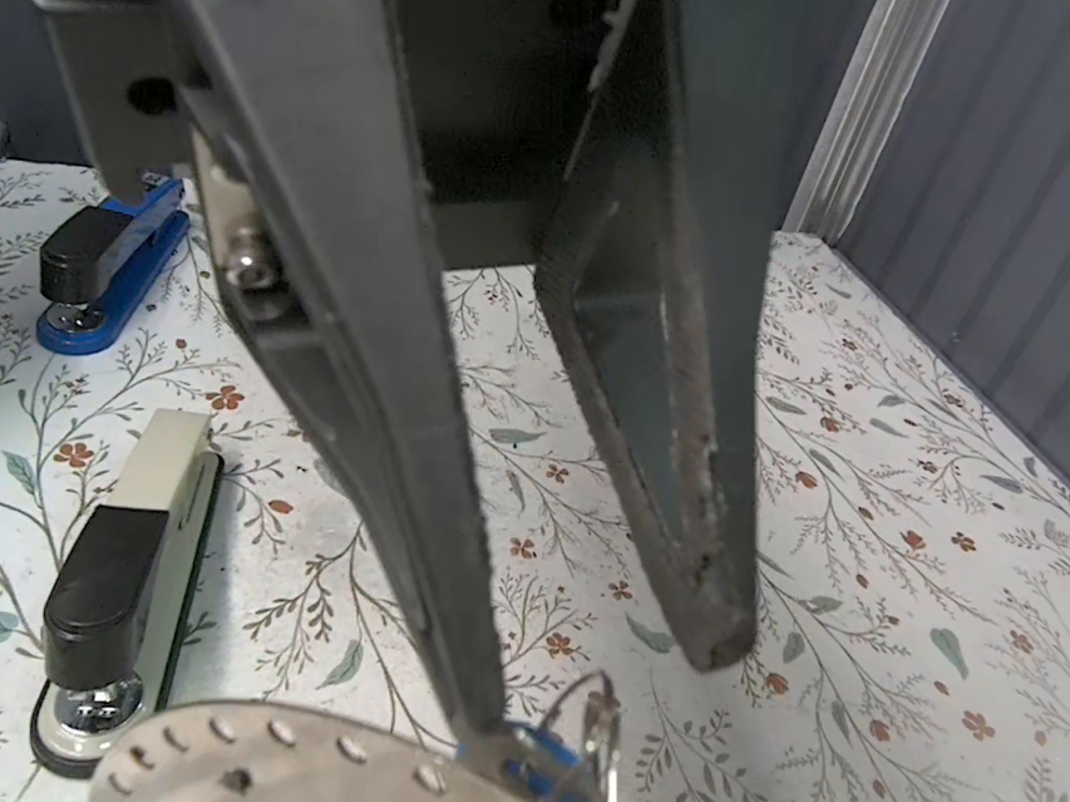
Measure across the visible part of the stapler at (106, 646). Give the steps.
Physical size ≈ 14.6 cm
Endpoints: (75, 777), (164, 411)
Size in pixels = √((164 - 75)² + (777 - 411)²) = 377 px
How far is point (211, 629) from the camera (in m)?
0.35
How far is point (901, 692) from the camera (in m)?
0.43
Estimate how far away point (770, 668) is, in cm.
42.3
